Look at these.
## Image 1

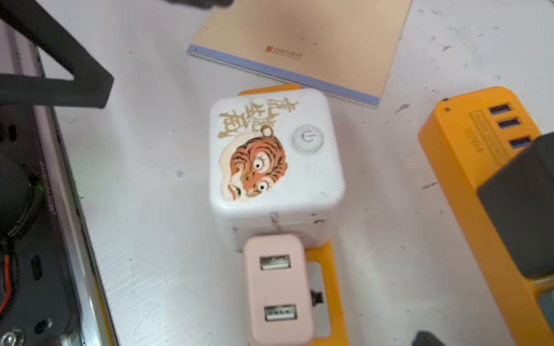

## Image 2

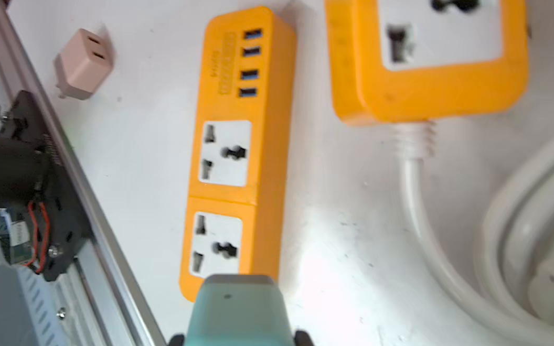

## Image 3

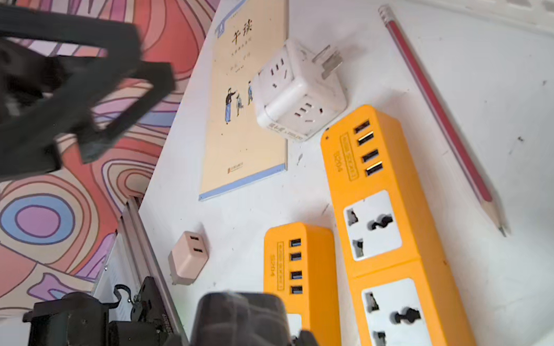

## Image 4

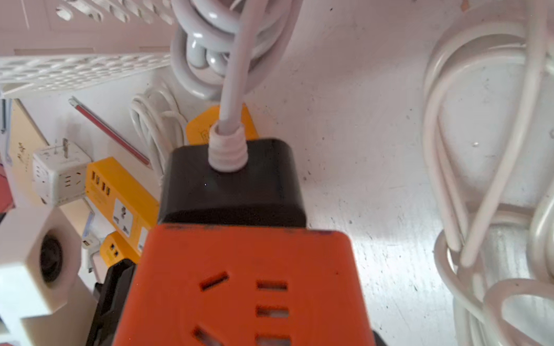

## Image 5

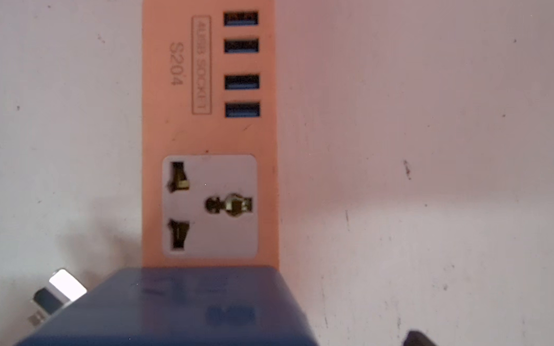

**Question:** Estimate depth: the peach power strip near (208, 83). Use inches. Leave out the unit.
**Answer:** 5

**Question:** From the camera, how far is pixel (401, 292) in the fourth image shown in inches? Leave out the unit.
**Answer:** 10

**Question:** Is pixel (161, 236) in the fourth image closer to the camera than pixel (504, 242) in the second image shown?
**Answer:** Yes

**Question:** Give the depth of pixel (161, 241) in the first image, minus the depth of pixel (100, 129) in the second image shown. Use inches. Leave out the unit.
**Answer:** -3

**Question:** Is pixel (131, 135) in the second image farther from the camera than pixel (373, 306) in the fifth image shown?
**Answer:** Yes

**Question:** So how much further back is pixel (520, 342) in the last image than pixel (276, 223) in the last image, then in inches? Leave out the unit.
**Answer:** 2

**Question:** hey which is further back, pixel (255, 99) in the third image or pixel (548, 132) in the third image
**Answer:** pixel (255, 99) in the third image

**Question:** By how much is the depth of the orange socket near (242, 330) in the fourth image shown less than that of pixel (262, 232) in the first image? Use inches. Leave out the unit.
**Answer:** 3

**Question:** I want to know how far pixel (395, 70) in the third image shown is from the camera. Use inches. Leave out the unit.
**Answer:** 11

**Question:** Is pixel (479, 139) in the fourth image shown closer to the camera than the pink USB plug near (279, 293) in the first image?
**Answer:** No

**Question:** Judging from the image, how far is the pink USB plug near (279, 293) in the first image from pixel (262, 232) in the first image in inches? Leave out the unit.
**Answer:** 1

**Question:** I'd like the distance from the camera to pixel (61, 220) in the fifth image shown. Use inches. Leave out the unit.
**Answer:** 6

